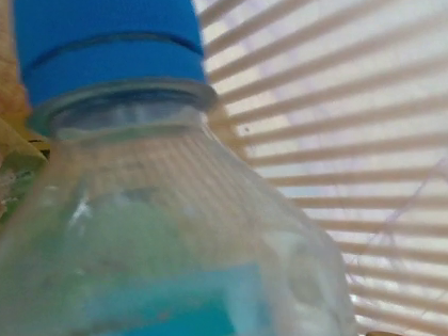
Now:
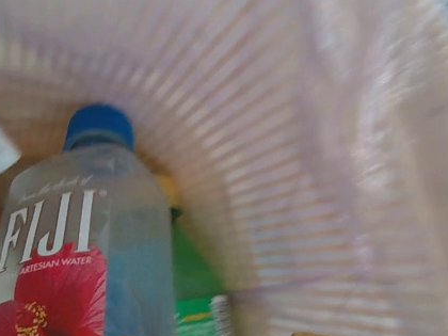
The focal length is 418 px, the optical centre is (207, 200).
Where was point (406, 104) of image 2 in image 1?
out of view
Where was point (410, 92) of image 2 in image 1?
out of view
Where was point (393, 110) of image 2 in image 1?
out of view
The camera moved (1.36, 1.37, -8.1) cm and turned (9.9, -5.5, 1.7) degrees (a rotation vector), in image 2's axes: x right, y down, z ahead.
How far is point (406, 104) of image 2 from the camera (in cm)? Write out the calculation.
Match in image 1: out of view, so can't triangulate
Estimated depth ≈ 10.2 cm
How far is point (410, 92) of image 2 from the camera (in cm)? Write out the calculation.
Match in image 1: out of view, so can't triangulate
Estimated depth ≈ 10.1 cm
